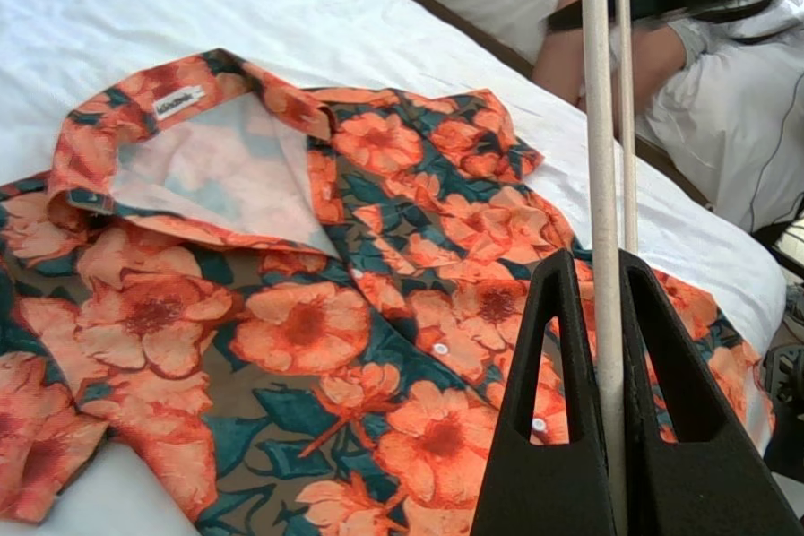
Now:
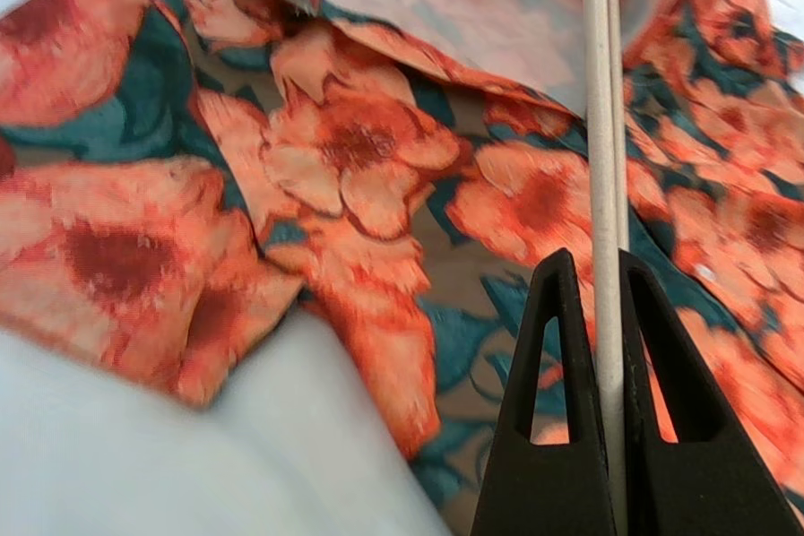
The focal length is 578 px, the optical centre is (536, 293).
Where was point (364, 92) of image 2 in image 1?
[155, 274]
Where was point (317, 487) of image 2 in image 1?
out of view
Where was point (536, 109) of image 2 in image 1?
[299, 255]
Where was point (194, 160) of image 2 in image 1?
[21, 354]
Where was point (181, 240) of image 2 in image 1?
[14, 413]
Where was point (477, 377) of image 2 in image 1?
[249, 461]
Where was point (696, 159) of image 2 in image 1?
[438, 263]
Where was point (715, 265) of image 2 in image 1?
[450, 341]
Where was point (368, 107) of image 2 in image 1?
[158, 285]
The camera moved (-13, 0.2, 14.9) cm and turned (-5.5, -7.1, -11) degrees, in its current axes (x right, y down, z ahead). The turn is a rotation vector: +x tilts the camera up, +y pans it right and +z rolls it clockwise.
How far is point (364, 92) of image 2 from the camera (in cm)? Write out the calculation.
In image 1: (155, 274)
Lens distortion: small
Corrected for the turn = (155, 274) rotated by (5.5, 7.1, 11) degrees = (261, 160)
Disparity in x = 261 − 364 = -103 px
Pixels from centre = 261 − 536 = -275 px
Depth = (focal length × move right − pixels from centre × move ahead) / disparity = (578 × (-13) − (-275) × 14.9) / (-103) = (-7514 − (-4097.5)) / (-103) = -3416.5 / (-103) = 33.2 cm
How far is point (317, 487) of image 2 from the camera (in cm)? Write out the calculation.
In image 1: out of view, so can't triangulate
Depth ≈ 21.8 cm
